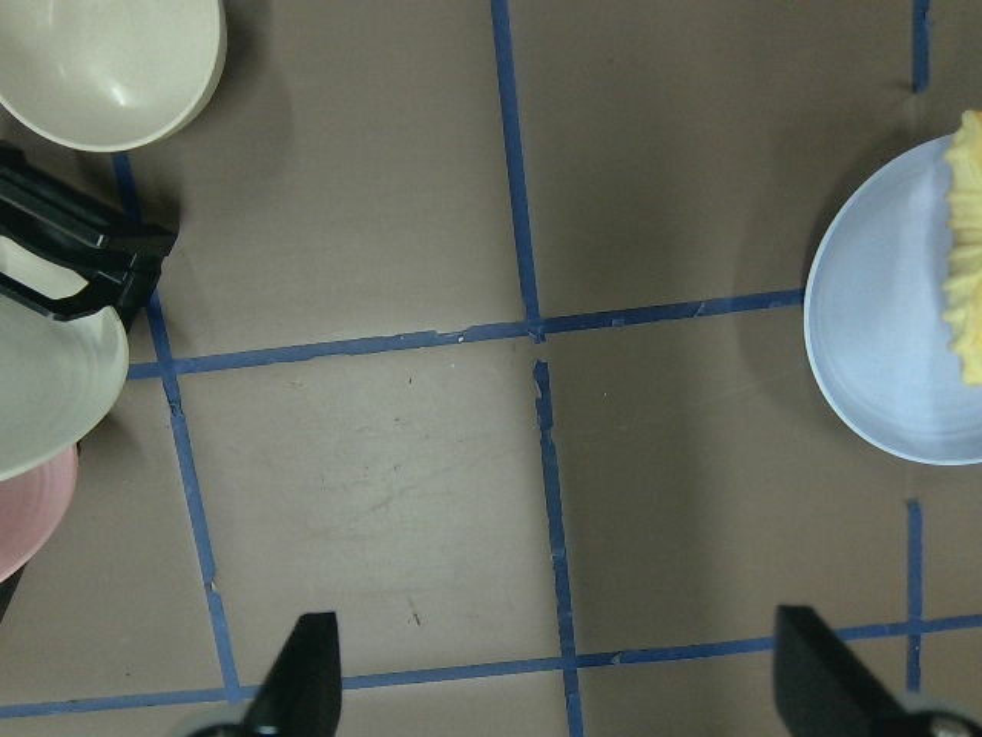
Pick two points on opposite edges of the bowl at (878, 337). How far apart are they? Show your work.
Actual size: about 17.4 cm
Edge pixels: (869, 179), (905, 458)
Size in the image = sqrt((905 - 869)^2 + (458 - 179)^2) = 281 px
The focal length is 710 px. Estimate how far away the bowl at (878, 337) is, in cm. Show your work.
Distance = focal length * actual size / size in the image = 710 * 17.4 / 281 = 44.0 cm
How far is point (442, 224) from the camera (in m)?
0.443
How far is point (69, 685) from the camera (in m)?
0.510
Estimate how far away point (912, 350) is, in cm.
45.2
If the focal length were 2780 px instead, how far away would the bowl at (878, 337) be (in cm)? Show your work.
Distance = focal length * actual size / size in the image = 2780 * 17.4 / 281 = 172.1 cm
